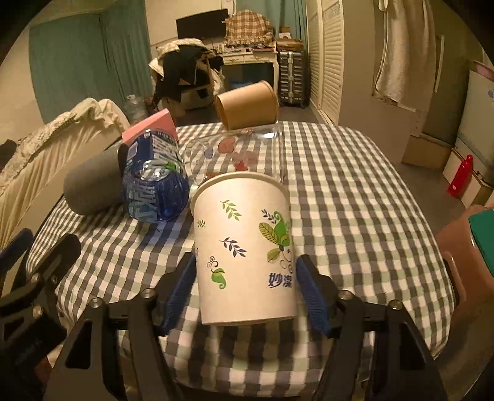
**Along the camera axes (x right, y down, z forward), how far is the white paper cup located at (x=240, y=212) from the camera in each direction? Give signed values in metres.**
(-0.003, 0.003, 0.097)

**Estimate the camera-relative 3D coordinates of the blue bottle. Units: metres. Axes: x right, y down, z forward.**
(-0.075, -0.024, 0.142)

